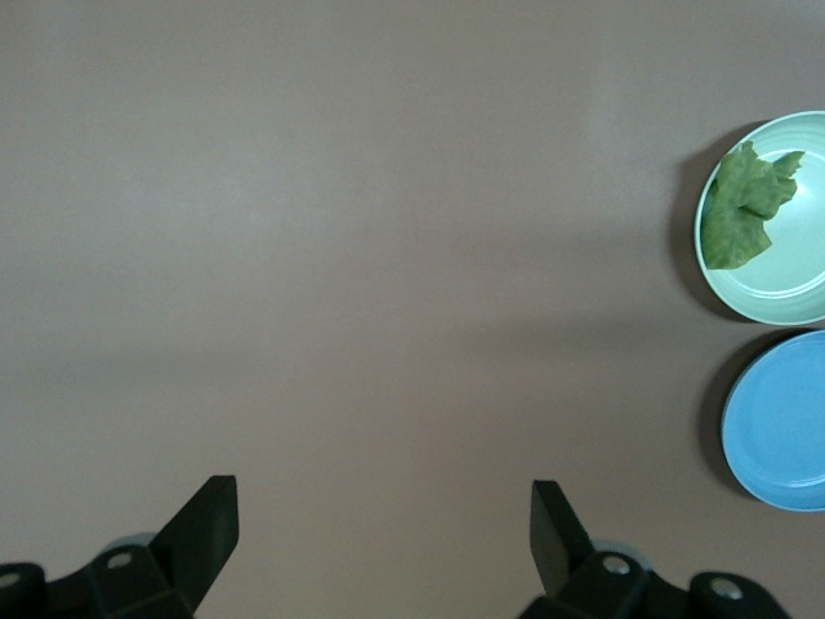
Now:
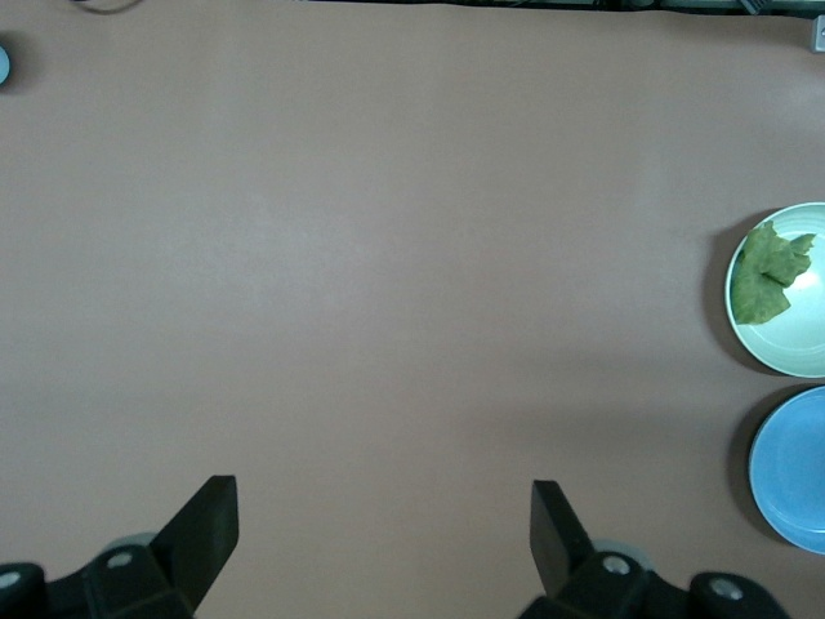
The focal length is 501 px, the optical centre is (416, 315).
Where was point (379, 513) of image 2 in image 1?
[318, 508]
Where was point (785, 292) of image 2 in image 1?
[766, 226]
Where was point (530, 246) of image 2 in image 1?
[461, 194]
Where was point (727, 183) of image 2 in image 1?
[698, 95]
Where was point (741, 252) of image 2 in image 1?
[714, 182]
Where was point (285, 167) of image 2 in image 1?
[149, 118]
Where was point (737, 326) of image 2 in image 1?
[709, 272]
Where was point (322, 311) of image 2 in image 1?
[222, 293]
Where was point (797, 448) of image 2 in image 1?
[774, 400]
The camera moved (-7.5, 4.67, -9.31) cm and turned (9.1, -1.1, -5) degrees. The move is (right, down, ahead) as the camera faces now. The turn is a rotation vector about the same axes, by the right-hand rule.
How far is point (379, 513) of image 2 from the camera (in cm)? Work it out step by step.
Same point in image 1: (318, 508)
Lens distortion: small
Corrected for the turn = (318, 508) rotated by (-9.1, 1.1, 5) degrees = (300, 595)
Disparity in y = 595 − 513 = 82 px
Pixels from centre = 595 − 315 = 280 px
Depth = (focal length × move down − pixels from centre × move ahead) ÷ disparity = (501 × 4.67 − 280 × (-9.31)) ÷ 82 = (2339.67 − (-2606.8)) ÷ 82 = 4946.47 ÷ 82 = 60.3 cm
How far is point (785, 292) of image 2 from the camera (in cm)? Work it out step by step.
Same point in image 1: (766, 226)
Lens distortion: small
Corrected for the turn = (766, 226) rotated by (-9.1, 1.1, 5) degrees = (780, 337)
Disparity in y = 337 − 292 = 45 px
Pixels from centre = 337 − 315 = 22 px
Depth = (focal length × move down − pixels from centre × move ahead) ÷ disparity = (501 × 4.67 − 22 × (-9.31)) ÷ 45 = (2339.67 − (-204.82)) ÷ 45 = 2544.49 ÷ 45 = 56.5 cm
